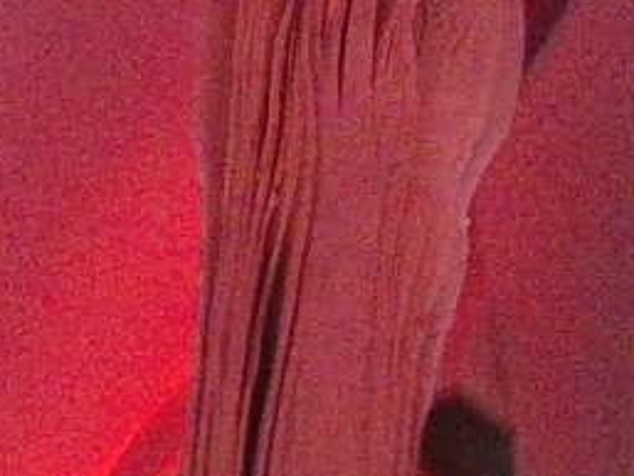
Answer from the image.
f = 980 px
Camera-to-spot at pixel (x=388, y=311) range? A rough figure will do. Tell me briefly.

About 7 cm from the camera.

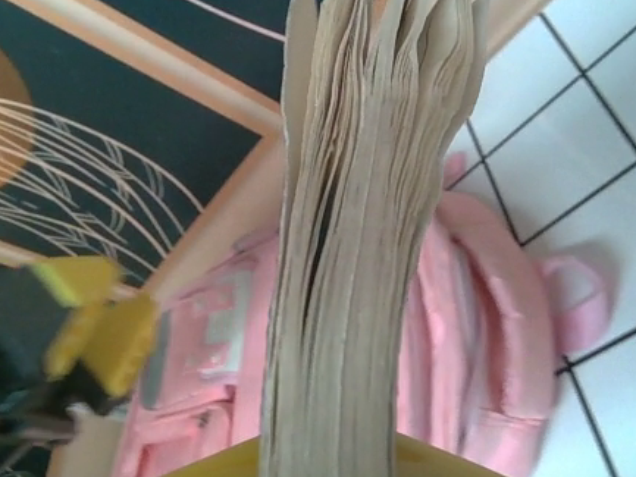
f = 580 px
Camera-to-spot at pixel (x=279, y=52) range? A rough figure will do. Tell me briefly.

About 55 cm from the camera.

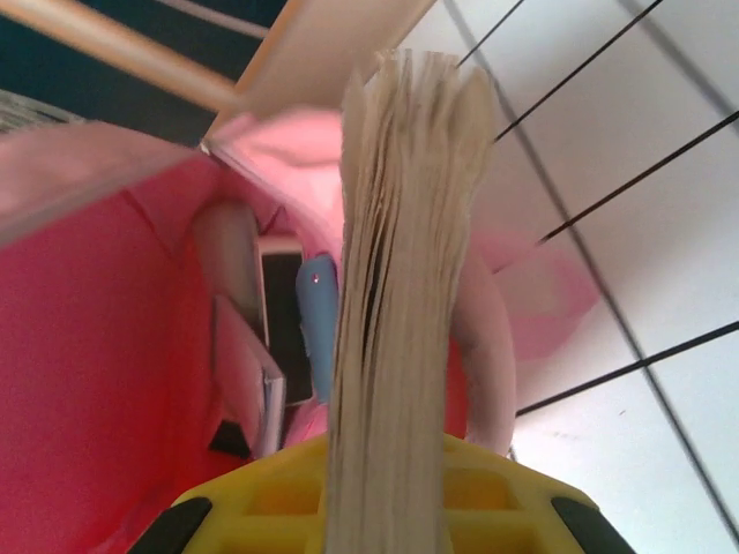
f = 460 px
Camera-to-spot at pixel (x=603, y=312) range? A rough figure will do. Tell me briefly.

About 27 cm from the camera.

